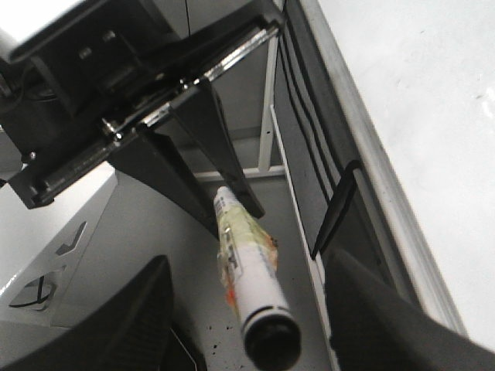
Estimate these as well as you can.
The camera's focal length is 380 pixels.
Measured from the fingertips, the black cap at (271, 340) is 1.3in away.
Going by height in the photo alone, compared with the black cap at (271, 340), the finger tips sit higher.
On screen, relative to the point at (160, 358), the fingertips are higher.
